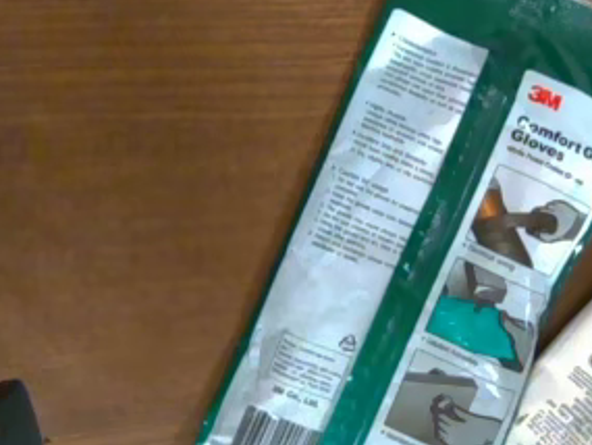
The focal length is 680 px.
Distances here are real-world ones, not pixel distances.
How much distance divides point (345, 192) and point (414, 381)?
0.094 metres

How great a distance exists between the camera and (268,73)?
1.045 feet

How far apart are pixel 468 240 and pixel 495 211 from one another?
1.9cm

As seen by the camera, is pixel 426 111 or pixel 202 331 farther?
pixel 202 331

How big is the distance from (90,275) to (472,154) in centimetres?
18.6

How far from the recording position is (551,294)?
0.308 metres

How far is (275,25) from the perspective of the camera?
0.316 m

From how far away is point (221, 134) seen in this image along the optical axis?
0.321m

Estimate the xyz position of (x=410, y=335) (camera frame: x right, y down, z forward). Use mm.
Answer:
(54, 53, 316)

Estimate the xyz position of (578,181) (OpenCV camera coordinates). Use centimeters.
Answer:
(13.3, -1.9, 30.4)

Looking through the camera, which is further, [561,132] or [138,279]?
[138,279]

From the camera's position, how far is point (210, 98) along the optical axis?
319 millimetres

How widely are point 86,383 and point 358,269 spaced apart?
0.454 feet

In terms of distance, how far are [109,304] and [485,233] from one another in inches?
7.03

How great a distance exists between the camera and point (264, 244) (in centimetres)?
32.9

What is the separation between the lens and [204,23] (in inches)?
12.39

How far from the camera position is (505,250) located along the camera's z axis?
1.011 feet

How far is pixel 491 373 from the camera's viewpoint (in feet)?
1.029

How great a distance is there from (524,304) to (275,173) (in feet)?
0.435

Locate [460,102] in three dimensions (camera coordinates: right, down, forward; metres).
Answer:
(0.077, -0.056, 0.308)
